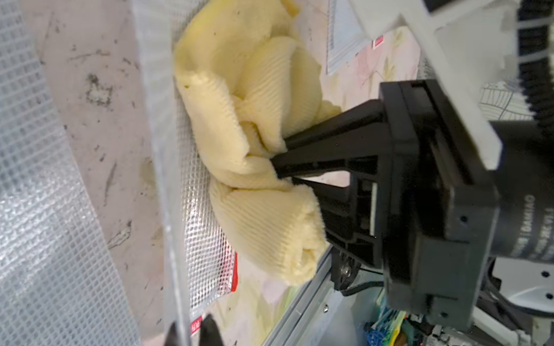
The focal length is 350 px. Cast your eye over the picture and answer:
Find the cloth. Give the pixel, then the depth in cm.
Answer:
(247, 111), 16.5 cm

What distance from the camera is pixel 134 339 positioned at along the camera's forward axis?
0.175 metres

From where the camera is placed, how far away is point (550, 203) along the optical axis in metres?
0.167

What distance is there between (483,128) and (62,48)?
157 mm

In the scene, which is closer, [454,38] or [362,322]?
[454,38]

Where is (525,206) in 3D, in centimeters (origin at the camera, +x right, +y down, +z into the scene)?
(9.5, 1.1, 16.6)

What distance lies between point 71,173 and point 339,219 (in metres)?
0.135

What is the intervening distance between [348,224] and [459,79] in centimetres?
8.1

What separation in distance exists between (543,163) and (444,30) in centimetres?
6.6

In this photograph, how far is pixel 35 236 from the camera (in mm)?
111

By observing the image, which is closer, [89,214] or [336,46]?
[89,214]

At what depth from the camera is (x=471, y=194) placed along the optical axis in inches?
5.63

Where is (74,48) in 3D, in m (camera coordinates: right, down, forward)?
(-0.069, -0.040, 0.105)

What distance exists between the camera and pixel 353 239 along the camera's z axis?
0.190 meters

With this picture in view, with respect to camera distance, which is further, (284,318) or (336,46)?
(284,318)

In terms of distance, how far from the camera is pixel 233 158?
0.515ft

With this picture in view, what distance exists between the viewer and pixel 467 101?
0.486ft

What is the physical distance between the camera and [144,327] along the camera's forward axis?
18.0 centimetres
